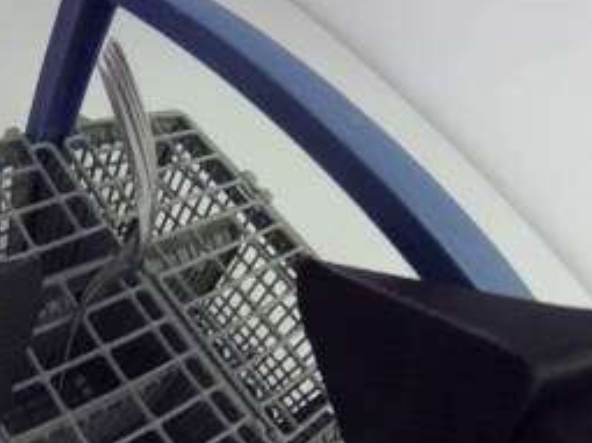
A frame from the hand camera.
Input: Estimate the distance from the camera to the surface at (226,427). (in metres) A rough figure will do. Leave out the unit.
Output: 0.16
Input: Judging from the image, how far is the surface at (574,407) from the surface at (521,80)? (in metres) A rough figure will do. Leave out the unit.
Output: 0.61
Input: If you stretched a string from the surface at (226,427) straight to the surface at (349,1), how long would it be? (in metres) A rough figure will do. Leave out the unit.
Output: 0.67
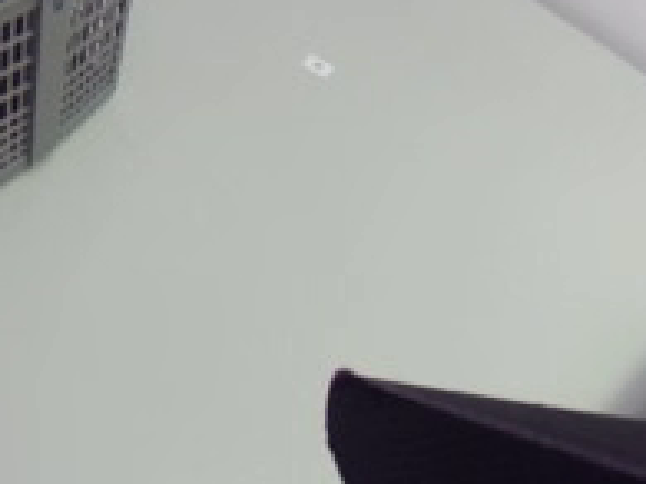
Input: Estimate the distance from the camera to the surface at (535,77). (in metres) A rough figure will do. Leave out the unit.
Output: 0.57
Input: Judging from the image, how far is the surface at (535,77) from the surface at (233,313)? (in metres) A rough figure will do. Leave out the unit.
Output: 0.34
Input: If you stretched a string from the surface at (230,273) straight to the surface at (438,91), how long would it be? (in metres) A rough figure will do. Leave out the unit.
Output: 0.23
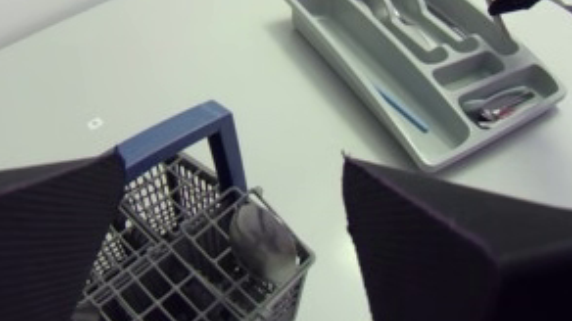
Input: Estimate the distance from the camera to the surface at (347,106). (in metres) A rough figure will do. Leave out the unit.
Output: 0.55
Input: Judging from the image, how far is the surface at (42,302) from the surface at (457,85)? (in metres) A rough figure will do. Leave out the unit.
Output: 0.57
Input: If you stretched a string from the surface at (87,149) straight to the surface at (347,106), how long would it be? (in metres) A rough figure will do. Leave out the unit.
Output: 0.32
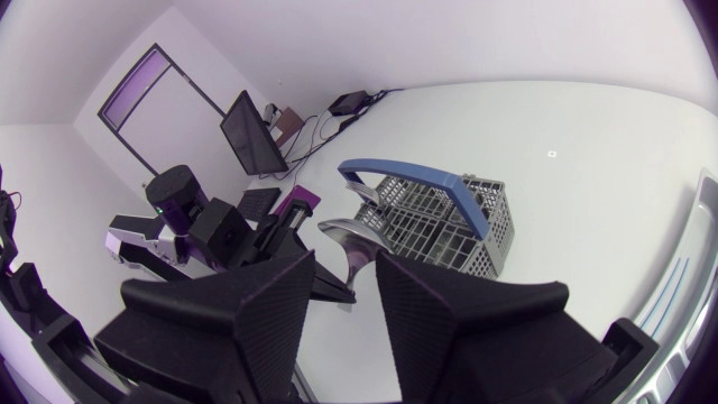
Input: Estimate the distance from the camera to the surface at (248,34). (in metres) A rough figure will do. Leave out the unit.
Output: 1.46
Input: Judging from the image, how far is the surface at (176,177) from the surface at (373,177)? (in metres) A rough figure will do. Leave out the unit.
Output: 0.54
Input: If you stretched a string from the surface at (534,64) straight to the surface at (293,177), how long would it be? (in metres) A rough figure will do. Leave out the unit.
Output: 1.01
